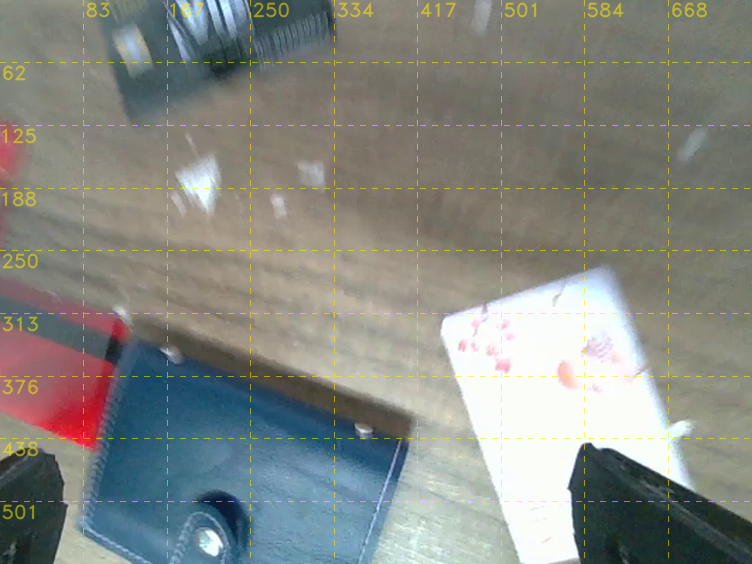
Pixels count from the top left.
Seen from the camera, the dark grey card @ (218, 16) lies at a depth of 197 mm.
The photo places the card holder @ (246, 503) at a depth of 183 mm.
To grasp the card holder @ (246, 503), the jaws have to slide left.
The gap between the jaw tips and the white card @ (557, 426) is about 113 mm.
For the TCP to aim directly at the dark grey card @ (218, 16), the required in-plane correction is 35 mm left and 75 mm up.
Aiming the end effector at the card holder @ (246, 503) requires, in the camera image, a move down.
